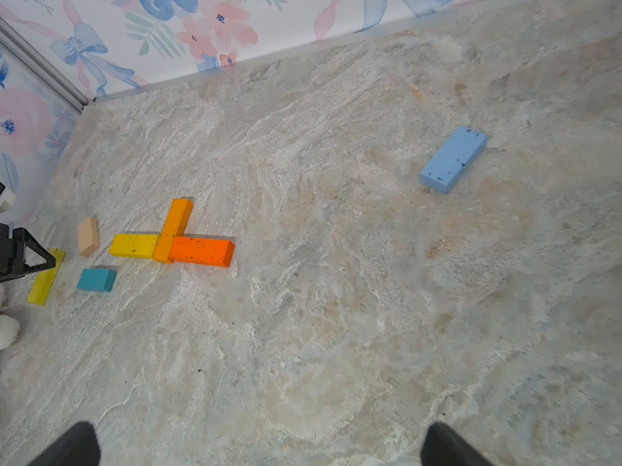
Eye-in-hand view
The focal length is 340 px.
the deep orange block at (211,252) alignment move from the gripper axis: Left by 0.067 meters, then down by 0.105 meters.
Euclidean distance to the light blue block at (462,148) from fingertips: 0.340 meters.
